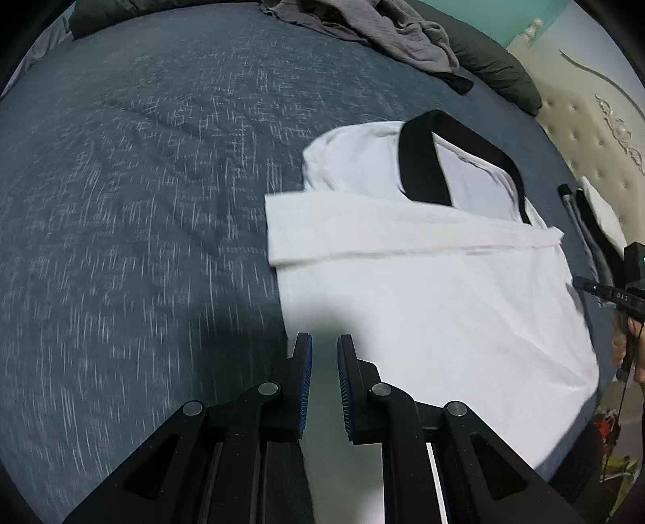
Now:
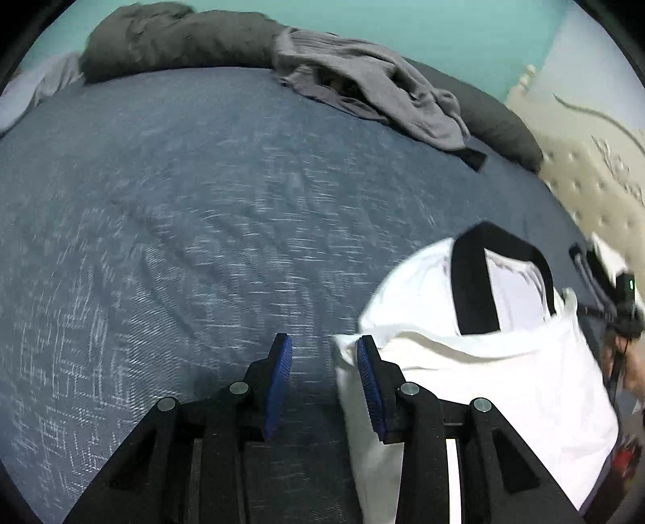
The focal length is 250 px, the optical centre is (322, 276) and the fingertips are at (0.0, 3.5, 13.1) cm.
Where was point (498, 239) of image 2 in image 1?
[451, 128]
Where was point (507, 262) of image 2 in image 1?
[471, 158]
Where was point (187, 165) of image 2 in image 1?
[174, 73]
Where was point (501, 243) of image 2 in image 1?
[455, 133]
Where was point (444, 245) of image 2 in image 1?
[393, 123]
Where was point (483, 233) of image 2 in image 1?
[431, 117]
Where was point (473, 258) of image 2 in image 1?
[421, 136]
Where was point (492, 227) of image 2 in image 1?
[443, 115]
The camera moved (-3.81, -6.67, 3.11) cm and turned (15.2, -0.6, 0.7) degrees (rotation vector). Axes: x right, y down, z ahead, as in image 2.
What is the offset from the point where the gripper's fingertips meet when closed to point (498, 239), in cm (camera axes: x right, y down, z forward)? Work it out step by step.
In image 1: (451, 128)
Lens distortion: too large to triangulate
Depth ≈ 22.7 cm
Right of the camera ≈ 19.7 cm
Down from the camera ≈ -4.1 cm
From the fingertips = (right, down, depth) - fingertips = (19.7, -4.1, 22.7) - (0.0, 3.5, 13.1) = (19.7, -7.6, 9.6) cm
Would closing now pinch that exact spot? no
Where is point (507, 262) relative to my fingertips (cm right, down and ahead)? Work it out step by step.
In image 1: (471, 158)
Lens distortion: too large to triangulate
Depth ≈ 24.4 cm
Right of the camera ≈ 22.8 cm
Down from the camera ≈ -1.7 cm
From the fingertips = (right, down, depth) - fingertips = (22.8, -1.7, 24.4) - (0.0, 3.5, 13.1) = (22.8, -5.2, 11.3) cm
Would closing now pinch that exact spot? no
